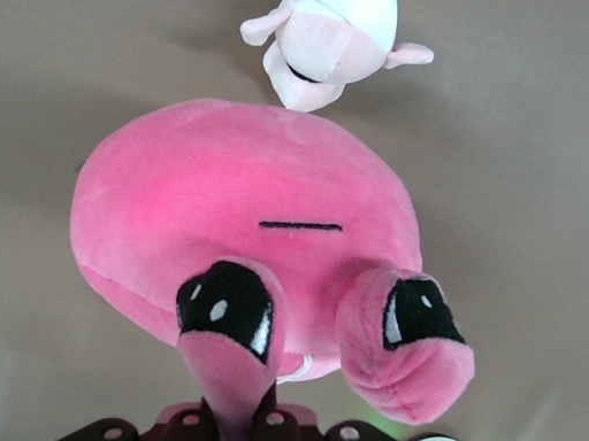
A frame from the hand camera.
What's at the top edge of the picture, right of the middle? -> It's a small pale pink and white stuffed toy, partly cut off by the frame.
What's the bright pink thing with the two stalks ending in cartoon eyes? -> It's a plush toy with bulging eyes on stalks.
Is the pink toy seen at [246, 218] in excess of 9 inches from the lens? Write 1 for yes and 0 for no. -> 0
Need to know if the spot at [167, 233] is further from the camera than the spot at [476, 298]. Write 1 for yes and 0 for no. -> 0
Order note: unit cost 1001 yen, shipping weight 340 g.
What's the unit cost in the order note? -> 1001 yen
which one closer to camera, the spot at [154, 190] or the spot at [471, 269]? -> the spot at [154, 190]
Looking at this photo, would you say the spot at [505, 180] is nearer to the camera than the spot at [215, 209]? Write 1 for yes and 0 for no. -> 0
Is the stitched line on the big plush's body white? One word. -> Black
